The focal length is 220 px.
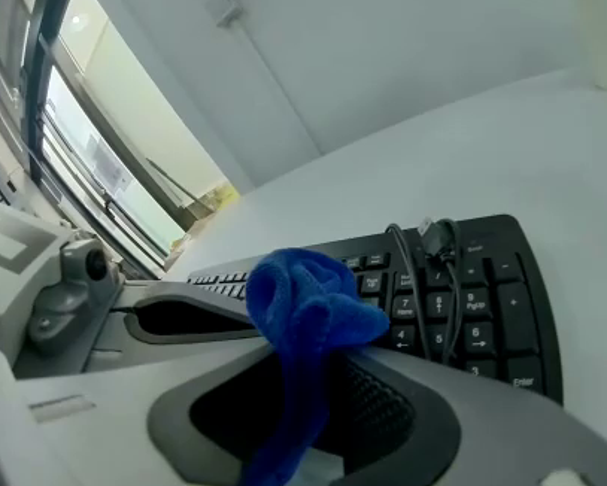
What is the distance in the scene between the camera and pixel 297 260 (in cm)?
10.6

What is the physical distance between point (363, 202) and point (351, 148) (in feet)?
0.836

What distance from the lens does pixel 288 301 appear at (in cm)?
9.6

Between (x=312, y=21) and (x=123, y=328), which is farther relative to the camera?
(x=312, y=21)

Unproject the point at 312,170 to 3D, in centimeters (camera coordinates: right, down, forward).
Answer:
(2.0, -16.7, 50.3)

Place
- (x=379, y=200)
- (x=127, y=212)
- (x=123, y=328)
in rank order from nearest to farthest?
(x=123, y=328)
(x=379, y=200)
(x=127, y=212)

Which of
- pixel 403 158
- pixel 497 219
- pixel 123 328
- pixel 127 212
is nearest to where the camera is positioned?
pixel 123 328

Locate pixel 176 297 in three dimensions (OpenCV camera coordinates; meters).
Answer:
(-0.077, 0.034, 0.126)

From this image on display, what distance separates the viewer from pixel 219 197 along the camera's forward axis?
1.422m

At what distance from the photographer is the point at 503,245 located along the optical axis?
0.341 feet

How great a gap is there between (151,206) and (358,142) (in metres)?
1.829

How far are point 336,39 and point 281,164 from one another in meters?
0.417

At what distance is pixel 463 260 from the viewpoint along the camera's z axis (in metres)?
0.115

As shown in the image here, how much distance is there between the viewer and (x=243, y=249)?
37.8cm

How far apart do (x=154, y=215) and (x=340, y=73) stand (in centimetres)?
188.3

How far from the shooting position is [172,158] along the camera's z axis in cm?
128.3

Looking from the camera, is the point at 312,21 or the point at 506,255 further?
the point at 312,21

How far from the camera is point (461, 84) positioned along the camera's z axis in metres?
0.411

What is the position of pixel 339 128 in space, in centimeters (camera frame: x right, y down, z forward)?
(10.3, -33.1, 60.1)

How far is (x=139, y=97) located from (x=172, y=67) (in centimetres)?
76.0

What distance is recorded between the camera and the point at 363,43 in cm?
42.4

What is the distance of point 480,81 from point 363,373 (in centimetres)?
68.7

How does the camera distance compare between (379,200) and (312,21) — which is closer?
(379,200)
